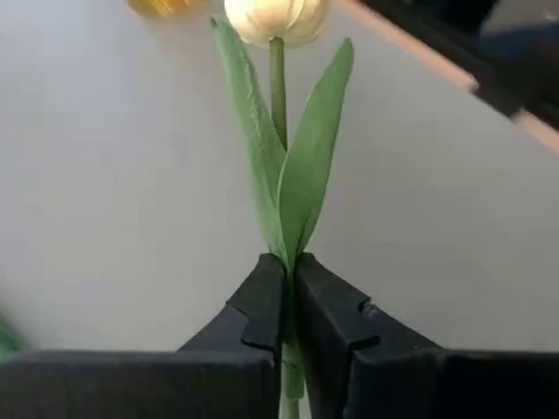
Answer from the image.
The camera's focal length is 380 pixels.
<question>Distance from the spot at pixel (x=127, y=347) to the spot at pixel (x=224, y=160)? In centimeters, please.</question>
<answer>10.3 centimeters</answer>
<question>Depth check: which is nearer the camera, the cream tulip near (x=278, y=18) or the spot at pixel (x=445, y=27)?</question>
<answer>the cream tulip near (x=278, y=18)</answer>
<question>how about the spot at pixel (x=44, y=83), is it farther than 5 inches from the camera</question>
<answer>yes</answer>
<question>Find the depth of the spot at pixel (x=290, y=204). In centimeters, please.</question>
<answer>10.2 centimeters</answer>
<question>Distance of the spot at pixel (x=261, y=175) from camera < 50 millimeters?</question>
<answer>no</answer>
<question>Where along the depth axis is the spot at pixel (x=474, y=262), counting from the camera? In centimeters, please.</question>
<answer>16.7 centimeters</answer>
